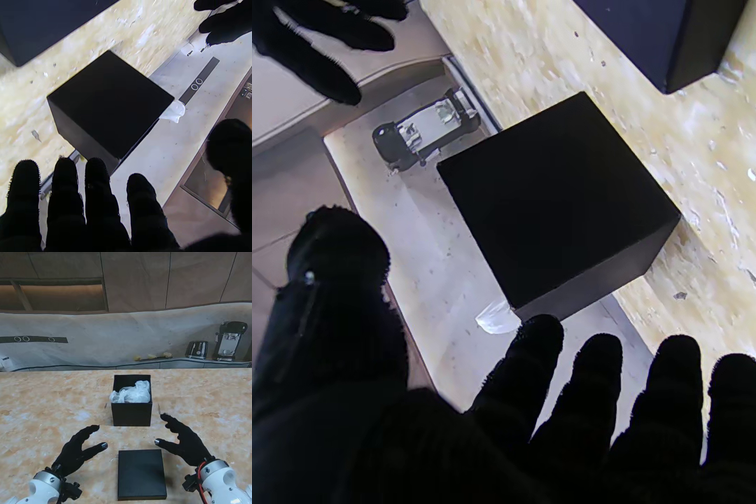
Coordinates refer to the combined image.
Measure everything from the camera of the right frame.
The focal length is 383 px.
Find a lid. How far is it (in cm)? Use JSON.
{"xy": [666, 35], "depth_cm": 16.4}
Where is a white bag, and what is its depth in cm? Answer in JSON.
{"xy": [496, 321], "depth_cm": 28.2}
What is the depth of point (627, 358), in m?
0.62
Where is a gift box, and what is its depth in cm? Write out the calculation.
Position in the image: (557, 206)
Edges: (480, 252), (643, 164)
Apparent size = √((643 - 480)² + (252 - 164)²) = 185 px
True size ≈ 14.7 cm
Depth = focal length × true size / apparent size = 383 × 14.7 / 185 = 30.4 cm
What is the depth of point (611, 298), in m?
0.65
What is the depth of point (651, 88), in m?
0.25
